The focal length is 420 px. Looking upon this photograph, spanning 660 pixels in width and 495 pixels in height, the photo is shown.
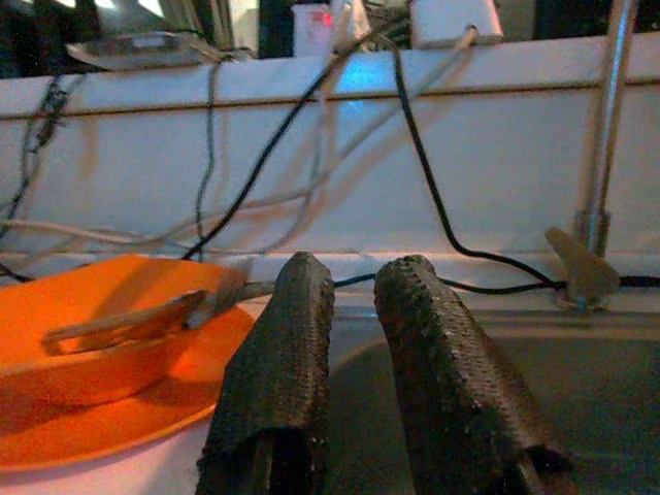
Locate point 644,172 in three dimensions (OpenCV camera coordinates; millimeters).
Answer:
(294, -64, 383)

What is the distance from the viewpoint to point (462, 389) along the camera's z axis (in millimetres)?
61

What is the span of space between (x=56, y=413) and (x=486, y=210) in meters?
0.375

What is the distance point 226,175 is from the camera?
0.423 m

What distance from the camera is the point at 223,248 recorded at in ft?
1.500

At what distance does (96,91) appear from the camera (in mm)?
417

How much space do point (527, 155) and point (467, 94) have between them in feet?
0.261

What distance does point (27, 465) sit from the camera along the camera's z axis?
202 mm

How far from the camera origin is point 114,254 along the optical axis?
0.468 meters

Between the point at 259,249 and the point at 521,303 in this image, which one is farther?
the point at 259,249

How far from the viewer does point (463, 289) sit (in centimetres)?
41.3

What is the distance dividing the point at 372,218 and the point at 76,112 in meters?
0.327

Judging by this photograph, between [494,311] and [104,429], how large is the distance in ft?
1.029

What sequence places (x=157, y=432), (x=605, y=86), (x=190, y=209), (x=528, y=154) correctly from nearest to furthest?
(x=157, y=432), (x=605, y=86), (x=528, y=154), (x=190, y=209)

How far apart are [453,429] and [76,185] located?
1.669 feet

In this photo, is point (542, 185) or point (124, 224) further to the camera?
point (124, 224)

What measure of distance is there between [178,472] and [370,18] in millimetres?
404

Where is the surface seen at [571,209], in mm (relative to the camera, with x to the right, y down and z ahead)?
(229, -30, 387)

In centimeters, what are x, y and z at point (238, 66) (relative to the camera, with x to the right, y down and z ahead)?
(-8.6, -16.7, 39.2)

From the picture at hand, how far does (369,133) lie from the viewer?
39.6cm

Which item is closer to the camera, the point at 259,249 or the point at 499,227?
the point at 499,227

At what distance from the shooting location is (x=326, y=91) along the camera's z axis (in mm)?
377

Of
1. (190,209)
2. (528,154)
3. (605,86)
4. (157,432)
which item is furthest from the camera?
(190,209)
